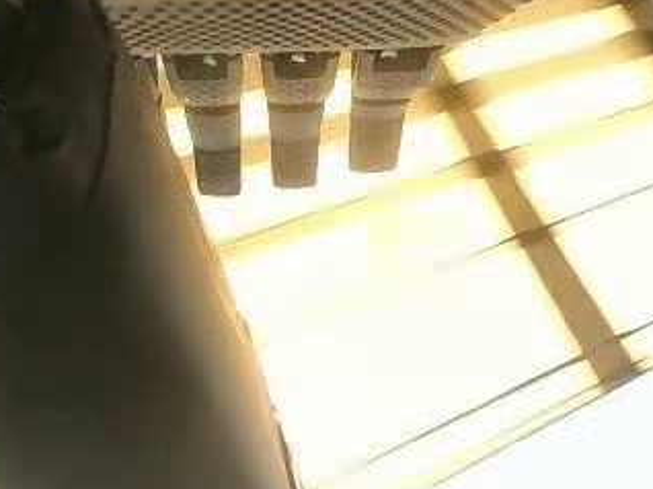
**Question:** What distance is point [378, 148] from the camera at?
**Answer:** about 6.3 in

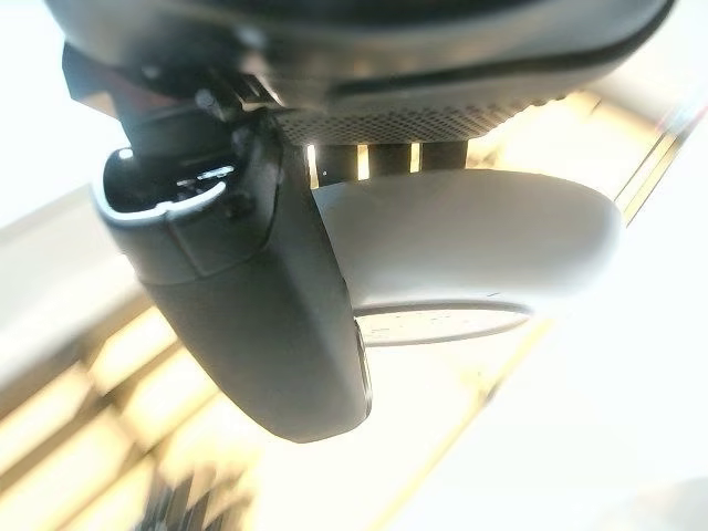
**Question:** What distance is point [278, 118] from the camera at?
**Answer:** about 2.6 in

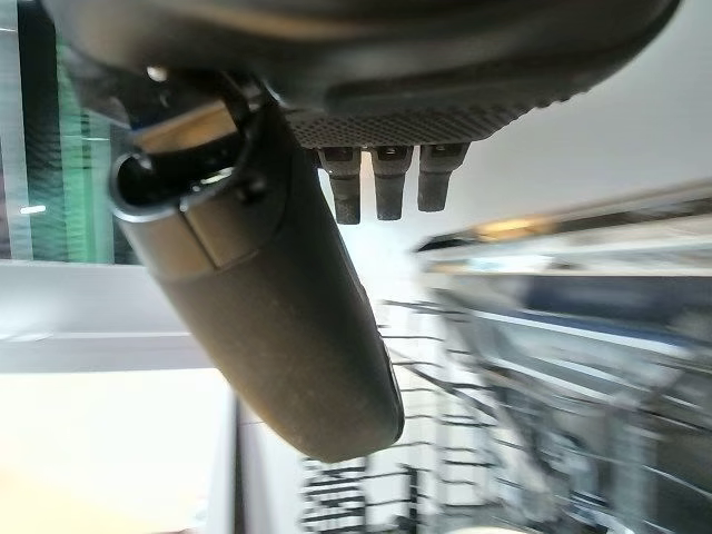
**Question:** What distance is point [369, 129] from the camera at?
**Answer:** about 2.9 in

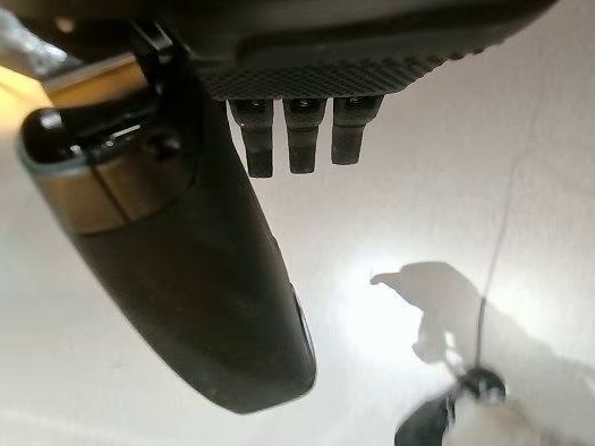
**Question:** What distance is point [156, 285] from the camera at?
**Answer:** about 2.5 in

